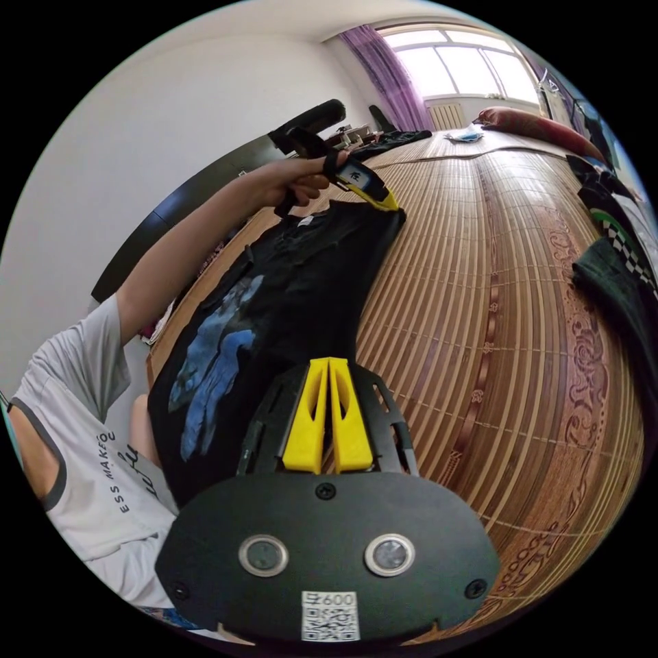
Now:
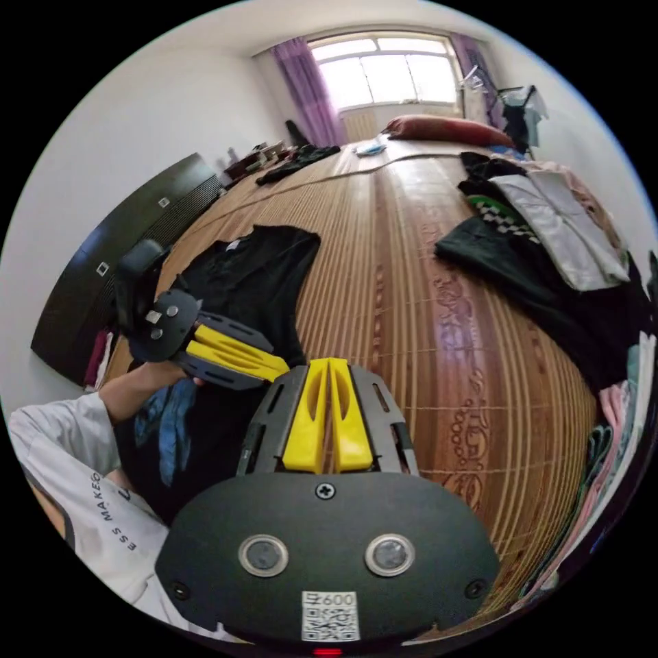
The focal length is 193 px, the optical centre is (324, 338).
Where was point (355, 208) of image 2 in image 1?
[456, 193]
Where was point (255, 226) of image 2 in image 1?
[331, 202]
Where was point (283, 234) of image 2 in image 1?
[362, 213]
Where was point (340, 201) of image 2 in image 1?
[436, 184]
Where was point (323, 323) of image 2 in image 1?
[405, 343]
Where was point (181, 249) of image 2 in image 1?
[258, 220]
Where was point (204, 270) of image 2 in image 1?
[272, 244]
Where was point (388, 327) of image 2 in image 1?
[500, 378]
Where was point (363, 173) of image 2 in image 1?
[461, 158]
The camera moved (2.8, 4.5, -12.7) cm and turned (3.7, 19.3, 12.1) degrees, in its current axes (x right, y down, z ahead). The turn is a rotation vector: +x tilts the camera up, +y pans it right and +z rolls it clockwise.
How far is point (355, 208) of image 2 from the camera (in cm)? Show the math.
Match in image 1: (456, 193)
Lens distortion: too large to triangulate
Depth by eye: about 64.2 cm
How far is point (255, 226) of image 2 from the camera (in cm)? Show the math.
Match in image 1: (331, 202)
Lens distortion: too large to triangulate
Depth by eye: about 75.6 cm
